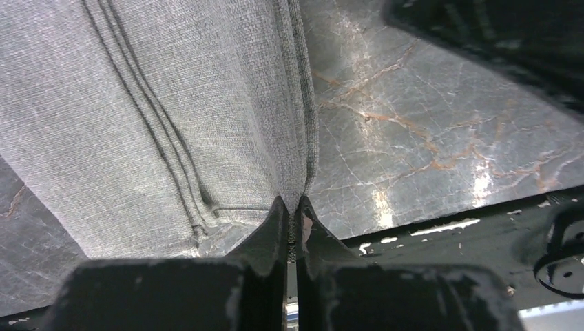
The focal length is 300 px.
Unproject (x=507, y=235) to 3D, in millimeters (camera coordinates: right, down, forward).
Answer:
(148, 48, 207)

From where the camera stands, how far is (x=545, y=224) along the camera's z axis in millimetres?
202

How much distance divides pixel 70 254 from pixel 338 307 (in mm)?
237

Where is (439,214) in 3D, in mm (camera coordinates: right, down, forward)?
(94, 31, 195)

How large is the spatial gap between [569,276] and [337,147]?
0.687ft

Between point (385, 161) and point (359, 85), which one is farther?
point (385, 161)

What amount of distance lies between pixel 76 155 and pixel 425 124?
0.187m

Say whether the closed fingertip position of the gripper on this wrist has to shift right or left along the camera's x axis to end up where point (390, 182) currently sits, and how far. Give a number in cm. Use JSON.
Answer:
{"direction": "right", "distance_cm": 5.8}

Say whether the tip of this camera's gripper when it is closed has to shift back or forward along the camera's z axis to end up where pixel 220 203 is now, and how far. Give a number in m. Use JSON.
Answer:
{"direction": "forward", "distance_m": 0.033}

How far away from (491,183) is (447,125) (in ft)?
0.178

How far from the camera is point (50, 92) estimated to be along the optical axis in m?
0.140

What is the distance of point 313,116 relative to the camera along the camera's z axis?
0.503ft

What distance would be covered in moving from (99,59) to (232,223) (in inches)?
4.49

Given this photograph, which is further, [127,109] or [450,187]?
[450,187]

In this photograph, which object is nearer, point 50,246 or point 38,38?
point 38,38

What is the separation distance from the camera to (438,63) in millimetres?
146

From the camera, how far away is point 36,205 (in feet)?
0.588

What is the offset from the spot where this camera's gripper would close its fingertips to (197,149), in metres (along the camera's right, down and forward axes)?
(-0.053, -0.028, 0.016)

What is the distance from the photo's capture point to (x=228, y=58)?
136 millimetres

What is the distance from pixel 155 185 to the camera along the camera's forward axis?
0.561 feet

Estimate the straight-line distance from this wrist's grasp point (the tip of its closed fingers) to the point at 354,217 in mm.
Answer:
61

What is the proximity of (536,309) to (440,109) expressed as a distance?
0.216 metres

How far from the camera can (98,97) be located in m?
0.144

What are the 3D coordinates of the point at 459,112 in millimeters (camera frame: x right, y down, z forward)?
(88, -29, 159)

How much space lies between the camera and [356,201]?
0.613 feet
